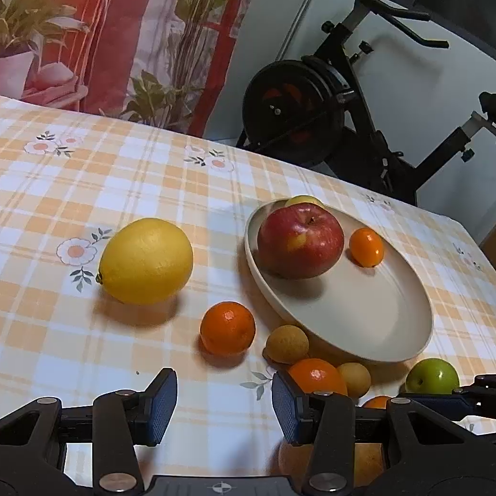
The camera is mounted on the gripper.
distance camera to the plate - 30.9 cm
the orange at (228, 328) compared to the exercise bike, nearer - the orange
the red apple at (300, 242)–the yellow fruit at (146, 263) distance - 11.9 cm
